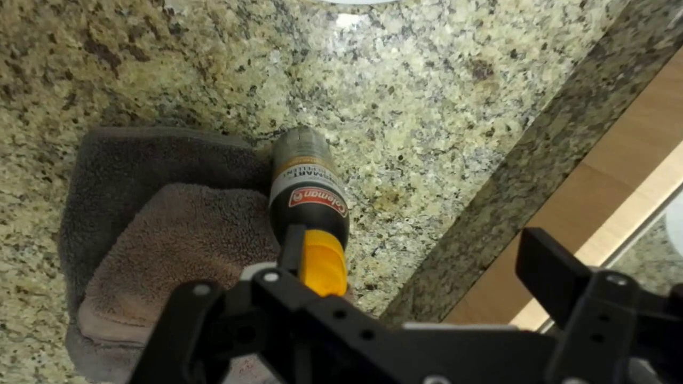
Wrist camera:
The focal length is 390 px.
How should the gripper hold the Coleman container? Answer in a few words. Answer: Gently but firmly around its body
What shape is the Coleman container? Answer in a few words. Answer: Roughly cylindrical, narrowing at one end
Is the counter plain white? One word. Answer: No
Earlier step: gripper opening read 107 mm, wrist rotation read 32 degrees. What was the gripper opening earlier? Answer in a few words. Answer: 107 mm
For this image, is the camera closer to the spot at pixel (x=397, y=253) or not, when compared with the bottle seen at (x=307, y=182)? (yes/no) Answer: No.
